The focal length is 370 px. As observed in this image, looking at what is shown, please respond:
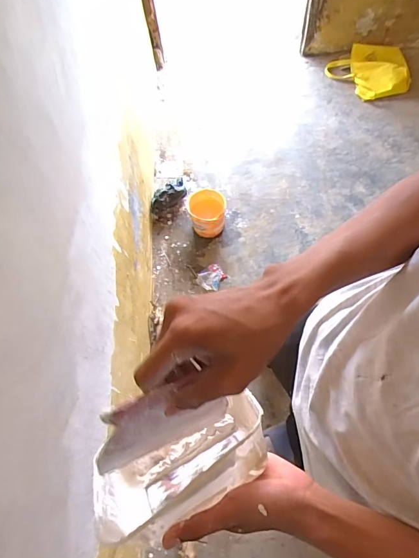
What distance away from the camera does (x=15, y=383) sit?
508mm

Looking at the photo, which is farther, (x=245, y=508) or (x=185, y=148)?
(x=185, y=148)

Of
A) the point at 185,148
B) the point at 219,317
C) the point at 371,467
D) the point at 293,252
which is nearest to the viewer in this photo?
the point at 219,317

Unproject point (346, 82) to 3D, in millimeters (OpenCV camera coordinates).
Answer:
(711, -1021, 1930)

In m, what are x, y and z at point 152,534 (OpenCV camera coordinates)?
(-0.049, 0.217, 0.318)

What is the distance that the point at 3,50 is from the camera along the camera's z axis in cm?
54.0

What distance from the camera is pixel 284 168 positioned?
173.4cm

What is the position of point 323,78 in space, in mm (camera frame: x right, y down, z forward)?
(594, -1050, 1940)

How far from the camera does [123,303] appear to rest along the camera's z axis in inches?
43.64

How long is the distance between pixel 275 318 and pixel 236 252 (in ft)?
4.350

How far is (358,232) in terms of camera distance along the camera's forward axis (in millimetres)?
324

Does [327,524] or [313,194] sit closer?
[327,524]

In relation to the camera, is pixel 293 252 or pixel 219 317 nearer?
pixel 219 317

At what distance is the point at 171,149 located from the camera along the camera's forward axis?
1729 mm

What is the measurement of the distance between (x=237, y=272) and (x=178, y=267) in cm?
24.6

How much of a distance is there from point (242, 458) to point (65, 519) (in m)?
0.507

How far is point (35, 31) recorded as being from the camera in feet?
2.101

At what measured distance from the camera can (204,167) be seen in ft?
5.691

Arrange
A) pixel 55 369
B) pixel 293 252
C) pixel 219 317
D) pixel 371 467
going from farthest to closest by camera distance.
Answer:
pixel 293 252 → pixel 55 369 → pixel 371 467 → pixel 219 317

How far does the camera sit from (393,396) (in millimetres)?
324

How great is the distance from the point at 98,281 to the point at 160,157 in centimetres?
100.4

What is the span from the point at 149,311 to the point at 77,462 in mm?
746

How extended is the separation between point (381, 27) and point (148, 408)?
230.1cm
